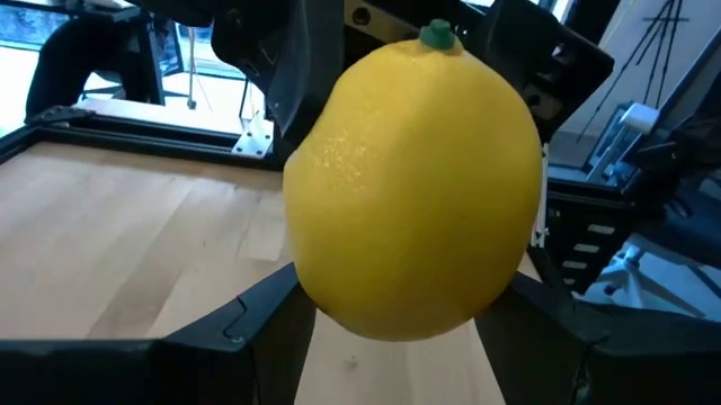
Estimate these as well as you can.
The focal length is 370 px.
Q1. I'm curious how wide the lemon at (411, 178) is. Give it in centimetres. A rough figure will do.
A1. Close to 6cm.

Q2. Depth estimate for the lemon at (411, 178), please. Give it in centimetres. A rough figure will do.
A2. The depth is 6cm.

